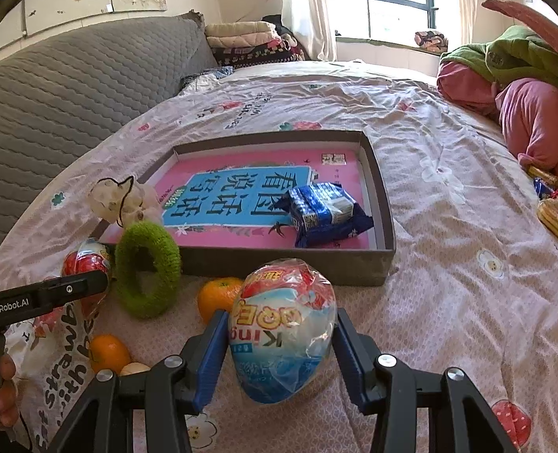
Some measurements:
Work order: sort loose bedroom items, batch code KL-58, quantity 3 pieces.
> depth from camera for the blue snack packet at (323,213)
Report lengths in meters. Just the number.
0.182
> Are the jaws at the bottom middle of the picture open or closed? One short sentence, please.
The jaws are open, with the two fingers held apart.
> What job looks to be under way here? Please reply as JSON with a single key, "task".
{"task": "picking up small objects and putting them in the box"}
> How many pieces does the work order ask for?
3 pieces
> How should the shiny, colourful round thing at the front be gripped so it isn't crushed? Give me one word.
Gently
